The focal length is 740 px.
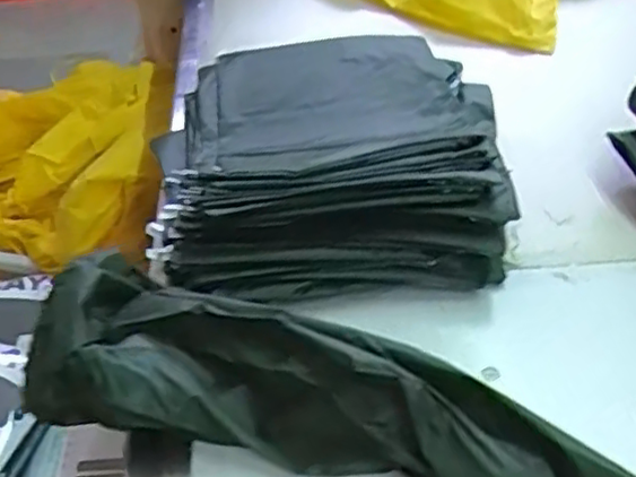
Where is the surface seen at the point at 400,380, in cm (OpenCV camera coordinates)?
(5.4, 9.2, 48.4)

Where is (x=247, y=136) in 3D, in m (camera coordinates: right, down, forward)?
(-0.078, -0.114, 0.821)

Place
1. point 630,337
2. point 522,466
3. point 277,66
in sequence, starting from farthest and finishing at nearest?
point 277,66 > point 630,337 > point 522,466

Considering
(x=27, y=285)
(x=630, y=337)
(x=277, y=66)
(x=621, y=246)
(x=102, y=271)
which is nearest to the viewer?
(x=102, y=271)

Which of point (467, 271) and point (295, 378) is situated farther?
point (467, 271)

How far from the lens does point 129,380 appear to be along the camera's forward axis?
1.708 feet

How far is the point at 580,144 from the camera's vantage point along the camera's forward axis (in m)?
1.053

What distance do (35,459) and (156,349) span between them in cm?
51.9

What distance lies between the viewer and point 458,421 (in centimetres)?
47.4

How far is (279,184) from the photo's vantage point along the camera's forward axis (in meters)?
0.690

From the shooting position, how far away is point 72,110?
1.488 meters

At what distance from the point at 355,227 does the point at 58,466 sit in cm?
57.0

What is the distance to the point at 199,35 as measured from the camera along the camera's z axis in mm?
1106

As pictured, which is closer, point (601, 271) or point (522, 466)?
point (522, 466)

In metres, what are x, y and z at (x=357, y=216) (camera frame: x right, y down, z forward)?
(0.035, -0.020, 0.665)

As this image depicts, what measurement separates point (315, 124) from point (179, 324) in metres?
0.353

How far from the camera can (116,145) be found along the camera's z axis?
4.008 ft

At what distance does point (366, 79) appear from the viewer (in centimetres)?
87.4

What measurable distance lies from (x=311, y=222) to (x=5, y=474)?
54.9 cm

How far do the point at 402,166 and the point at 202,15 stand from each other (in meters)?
0.579

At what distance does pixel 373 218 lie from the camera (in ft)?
2.174

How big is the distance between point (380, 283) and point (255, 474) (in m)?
0.212
